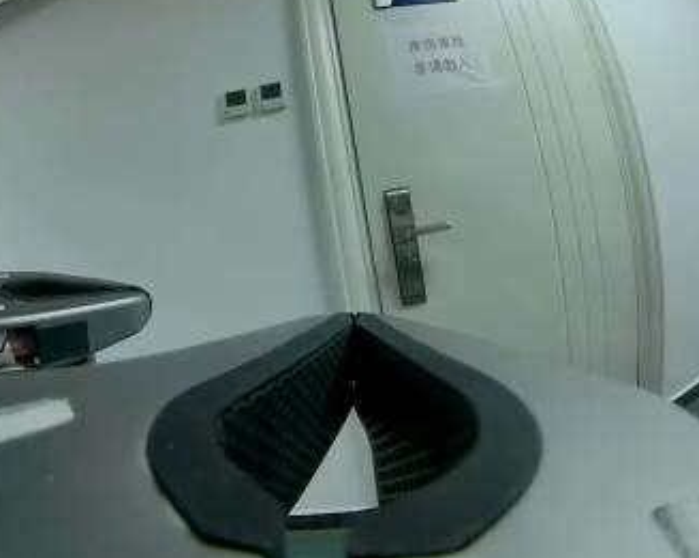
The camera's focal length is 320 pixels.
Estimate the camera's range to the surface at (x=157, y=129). That's 33.2 in.
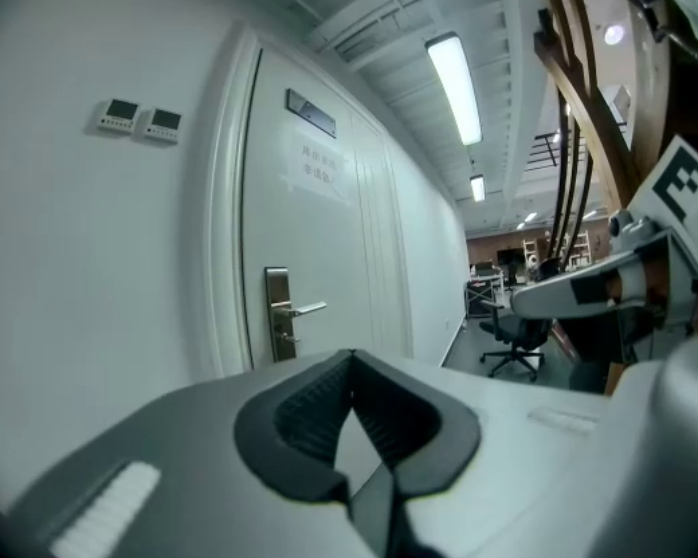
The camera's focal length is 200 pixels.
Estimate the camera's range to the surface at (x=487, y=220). That's 160.0 in.
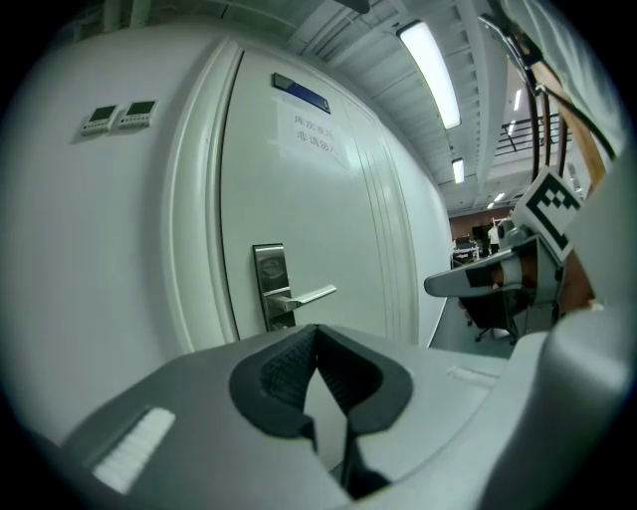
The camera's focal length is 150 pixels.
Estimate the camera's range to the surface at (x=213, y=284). That's 9.4 in.
